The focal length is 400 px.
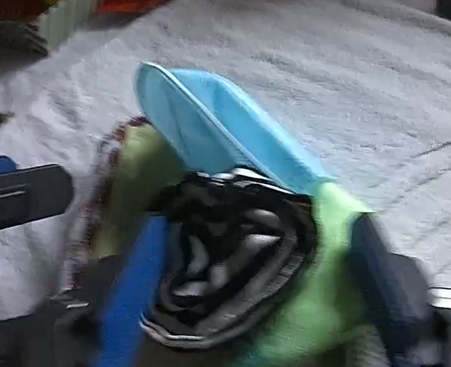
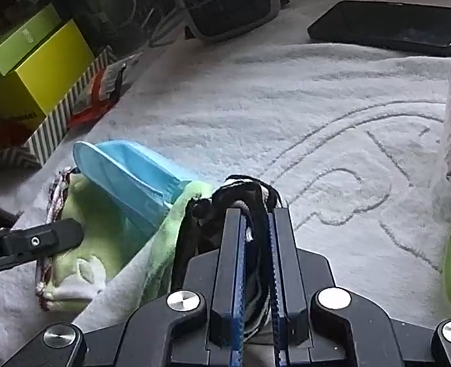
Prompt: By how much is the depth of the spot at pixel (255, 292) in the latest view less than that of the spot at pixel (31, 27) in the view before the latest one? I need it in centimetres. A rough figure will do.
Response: 19

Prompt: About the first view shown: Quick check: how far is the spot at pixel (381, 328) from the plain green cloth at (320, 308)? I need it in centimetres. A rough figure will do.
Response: 3

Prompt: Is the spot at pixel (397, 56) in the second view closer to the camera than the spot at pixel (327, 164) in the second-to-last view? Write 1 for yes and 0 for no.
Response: 0

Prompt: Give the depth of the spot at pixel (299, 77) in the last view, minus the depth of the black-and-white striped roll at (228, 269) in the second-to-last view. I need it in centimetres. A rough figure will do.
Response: 23

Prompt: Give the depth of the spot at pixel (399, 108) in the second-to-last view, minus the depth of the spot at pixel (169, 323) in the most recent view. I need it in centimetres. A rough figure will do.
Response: 14

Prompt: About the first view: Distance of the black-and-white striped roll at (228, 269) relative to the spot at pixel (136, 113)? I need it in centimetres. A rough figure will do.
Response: 16

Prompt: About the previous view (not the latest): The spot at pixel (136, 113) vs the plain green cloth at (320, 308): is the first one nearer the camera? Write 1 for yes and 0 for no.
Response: 0

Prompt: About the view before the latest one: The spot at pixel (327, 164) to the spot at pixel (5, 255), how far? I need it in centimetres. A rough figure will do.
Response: 18

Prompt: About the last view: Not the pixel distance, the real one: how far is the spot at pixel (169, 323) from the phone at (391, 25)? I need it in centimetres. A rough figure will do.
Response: 35

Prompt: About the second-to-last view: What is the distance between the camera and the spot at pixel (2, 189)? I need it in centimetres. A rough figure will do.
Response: 12

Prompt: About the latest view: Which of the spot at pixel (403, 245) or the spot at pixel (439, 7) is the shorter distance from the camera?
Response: spot at pixel (403, 245)

